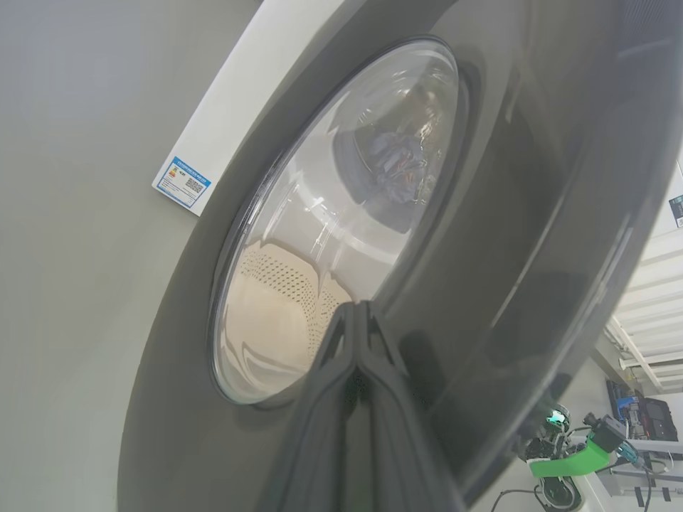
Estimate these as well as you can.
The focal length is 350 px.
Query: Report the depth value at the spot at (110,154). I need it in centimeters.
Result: Its depth is about 64.1 cm.
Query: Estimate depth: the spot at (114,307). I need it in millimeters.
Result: 567 mm from the camera.
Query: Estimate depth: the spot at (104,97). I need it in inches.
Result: It's roughly 26.3 in from the lens.
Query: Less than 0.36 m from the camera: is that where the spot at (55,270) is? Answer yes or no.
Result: No
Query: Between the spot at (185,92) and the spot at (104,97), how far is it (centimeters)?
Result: Just about 16.2 cm.
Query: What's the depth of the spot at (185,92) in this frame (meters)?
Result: 0.775 m.
